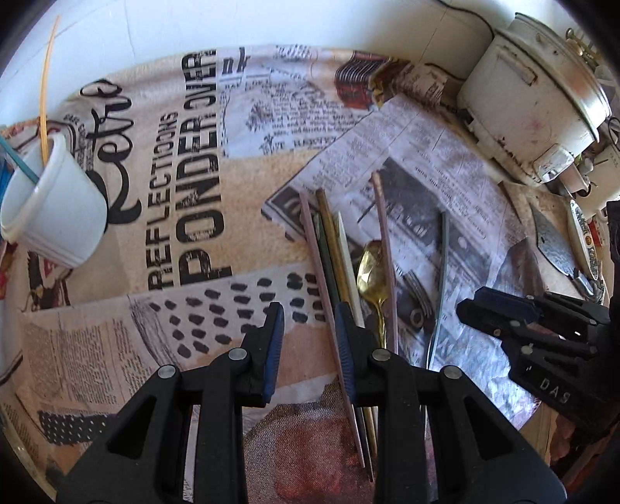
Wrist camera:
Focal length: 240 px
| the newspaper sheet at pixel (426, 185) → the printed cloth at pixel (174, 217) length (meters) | 0.252 |
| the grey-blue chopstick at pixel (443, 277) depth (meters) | 0.197 |
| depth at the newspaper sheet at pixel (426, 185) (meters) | 0.234 |
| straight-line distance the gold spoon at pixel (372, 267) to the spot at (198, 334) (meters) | 0.139 |
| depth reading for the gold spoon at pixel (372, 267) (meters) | 0.181 |
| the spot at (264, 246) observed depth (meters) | 0.180 |
